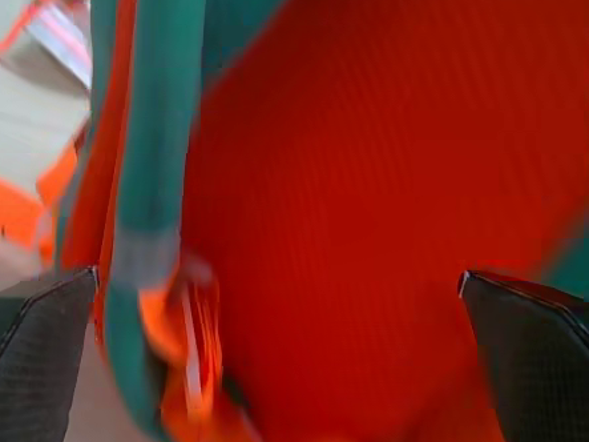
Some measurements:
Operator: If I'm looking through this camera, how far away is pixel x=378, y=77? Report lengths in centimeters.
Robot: 10.6 cm
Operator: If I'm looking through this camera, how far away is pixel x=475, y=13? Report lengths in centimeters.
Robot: 9.5 cm
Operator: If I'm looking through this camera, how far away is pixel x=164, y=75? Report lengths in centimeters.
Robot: 9.4 cm
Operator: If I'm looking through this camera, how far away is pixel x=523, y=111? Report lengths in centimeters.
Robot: 9.7 cm
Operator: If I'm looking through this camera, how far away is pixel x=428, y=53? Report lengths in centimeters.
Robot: 10.1 cm
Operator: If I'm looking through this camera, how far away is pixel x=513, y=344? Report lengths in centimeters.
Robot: 8.5 cm
